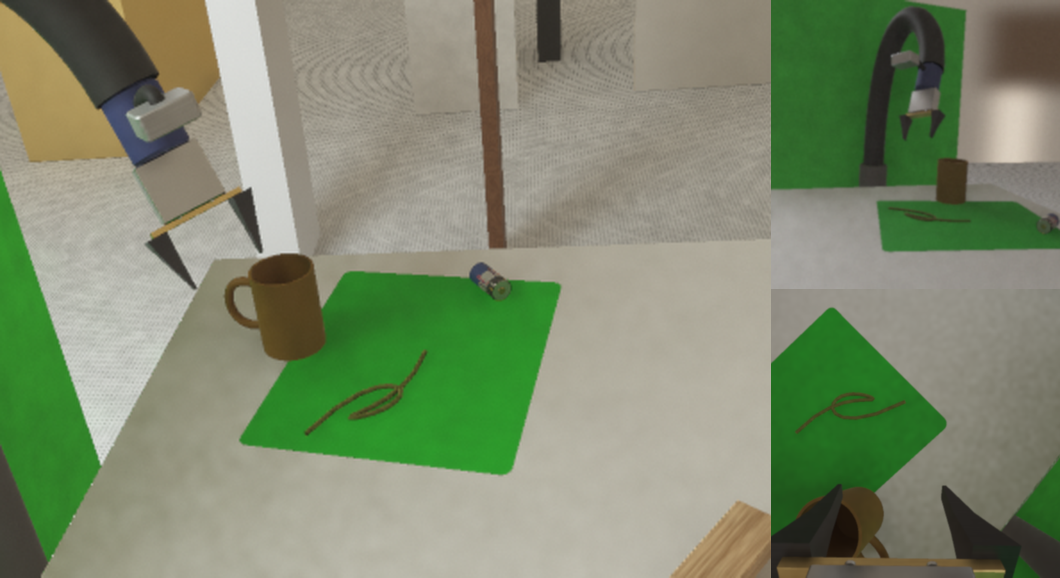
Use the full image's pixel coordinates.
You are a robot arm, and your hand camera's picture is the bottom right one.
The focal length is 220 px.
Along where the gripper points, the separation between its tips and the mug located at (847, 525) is 9.9 cm.
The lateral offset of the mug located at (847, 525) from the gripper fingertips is 6.0 cm to the left.
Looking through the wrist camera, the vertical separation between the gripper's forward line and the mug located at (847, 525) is 12.5 cm down.
